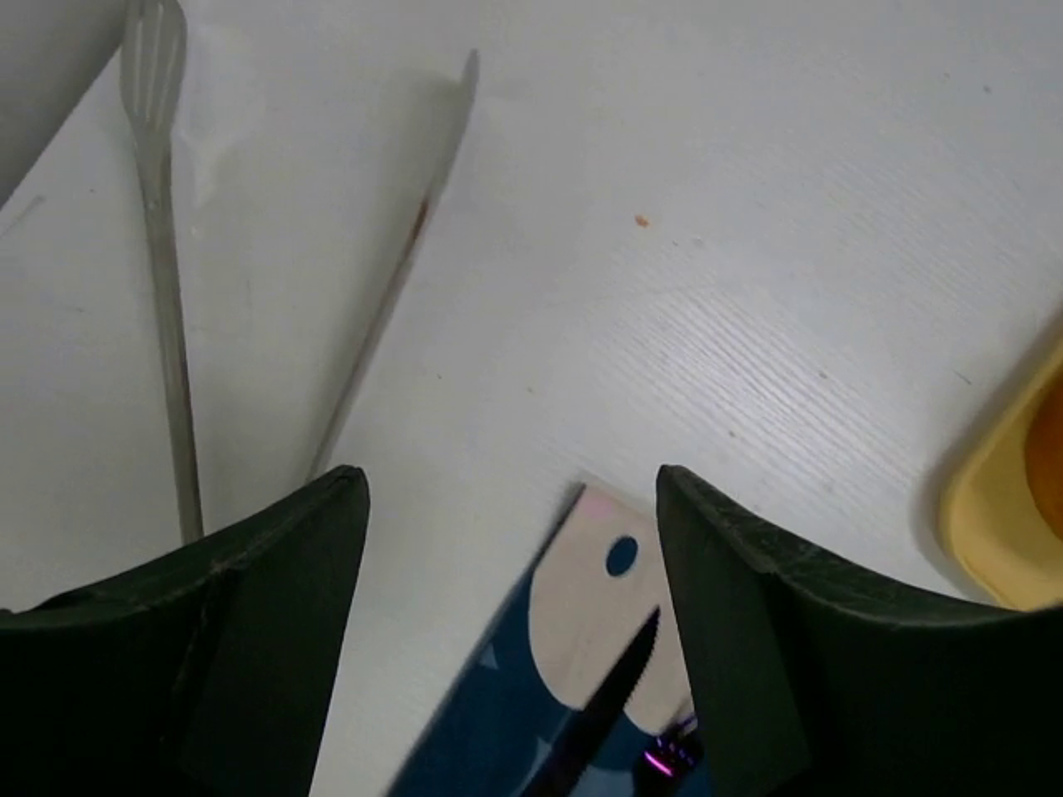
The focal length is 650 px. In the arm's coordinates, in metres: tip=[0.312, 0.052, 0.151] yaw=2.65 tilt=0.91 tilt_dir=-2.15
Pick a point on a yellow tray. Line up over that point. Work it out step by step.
Yellow tray: pixel (994, 530)
Where the gripper would land: (484, 450)
Gap right in the picture ≈ 0.249 m
Gap up in the picture ≈ -0.041 m
Picture right, in the arm's axes = (cos(yaw), sin(yaw)) = (cos(2.65), sin(2.65)) = (-0.882, 0.472)
Picture up, in the arm's axes = (-sin(yaw), cos(yaw)) = (-0.472, -0.882)
Move = gap right × picture right + gap up × picture up = 0.249 × (-0.882, 0.472) + (-0.041) × (-0.472, -0.882) = (-0.200, 0.154) m
New position = tip + move = (0.312, 0.052) + (-0.200, 0.154) = (0.112, 0.206) m
Distance to move = √((-0.200)² + 0.154²) = 0.252 m
Lined up before moving (within 0.02 m)? 0.252 ≥ 0.02, so no
